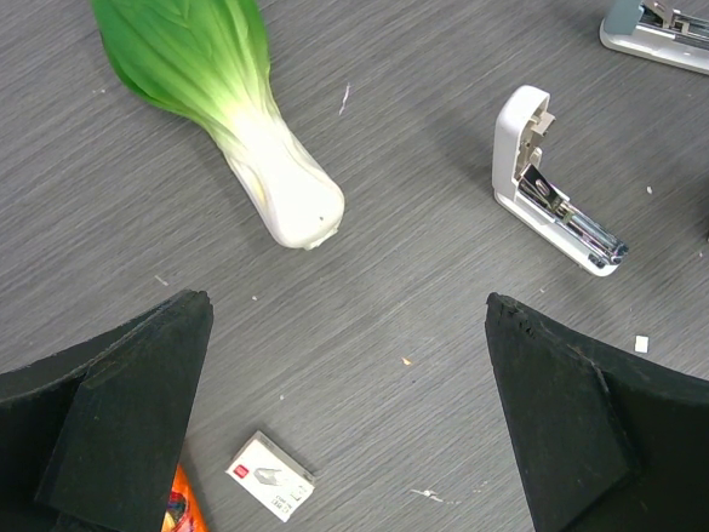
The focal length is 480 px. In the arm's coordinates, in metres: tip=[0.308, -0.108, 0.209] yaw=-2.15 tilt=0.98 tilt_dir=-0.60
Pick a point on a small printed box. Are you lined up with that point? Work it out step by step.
Small printed box: at (273, 476)
Spot straight below the gripper: (341, 296)
Error right in the picture ≈ -0.046 m
Error up in the picture ≈ -0.120 m
Picture right, in the arm's axes = (cos(yaw), sin(yaw)) = (cos(-2.15), sin(-2.15)) = (-0.547, -0.837)
Picture up, in the arm's axes = (-sin(yaw), cos(yaw)) = (0.837, -0.547)
Move = error right × picture right + error up × picture up = -0.046 × (-0.547, -0.837) + (-0.120) × (0.837, -0.547) = (-0.075, 0.104) m
New position = tip + move = (0.308, -0.108) + (-0.075, 0.104) = (0.233, -0.004) m
Distance to move = √((-0.075)² + 0.104²) = 0.128 m
Lined up (within 0.02 m)? 0.128 ≥ 0.02, so no
